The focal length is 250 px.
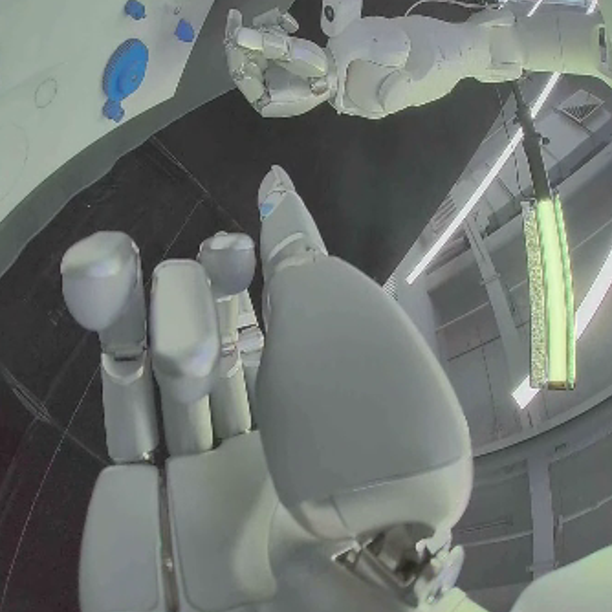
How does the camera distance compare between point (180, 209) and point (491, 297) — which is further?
point (491, 297)

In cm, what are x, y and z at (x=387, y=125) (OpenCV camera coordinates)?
(39.5, -67.5, 100.5)

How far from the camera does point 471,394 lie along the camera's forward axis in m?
2.309

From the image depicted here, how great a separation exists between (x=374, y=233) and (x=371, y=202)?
0.471ft

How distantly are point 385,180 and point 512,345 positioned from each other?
168.9 centimetres

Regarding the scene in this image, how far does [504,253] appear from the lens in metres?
2.324

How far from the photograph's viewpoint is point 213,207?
898mm

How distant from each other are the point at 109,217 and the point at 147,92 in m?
0.519

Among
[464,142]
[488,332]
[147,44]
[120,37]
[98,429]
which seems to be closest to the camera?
[120,37]

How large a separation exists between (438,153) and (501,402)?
2195 mm

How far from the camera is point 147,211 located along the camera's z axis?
700mm

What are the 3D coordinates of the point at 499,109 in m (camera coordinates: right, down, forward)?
(1.125, -0.866, 0.975)

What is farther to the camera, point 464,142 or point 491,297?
point 491,297

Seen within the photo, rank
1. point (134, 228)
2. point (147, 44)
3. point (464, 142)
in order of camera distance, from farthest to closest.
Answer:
point (464, 142), point (134, 228), point (147, 44)

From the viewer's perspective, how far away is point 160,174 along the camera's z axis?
0.733 meters

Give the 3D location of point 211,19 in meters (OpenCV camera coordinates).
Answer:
(-0.138, -0.341, 0.249)

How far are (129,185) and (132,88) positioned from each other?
60.6 cm

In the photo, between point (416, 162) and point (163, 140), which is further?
point (416, 162)

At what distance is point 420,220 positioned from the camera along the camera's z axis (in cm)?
124.7

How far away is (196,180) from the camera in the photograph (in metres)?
0.828

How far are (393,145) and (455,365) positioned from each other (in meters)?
2.311

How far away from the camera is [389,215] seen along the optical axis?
1225mm

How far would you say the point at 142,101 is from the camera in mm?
247
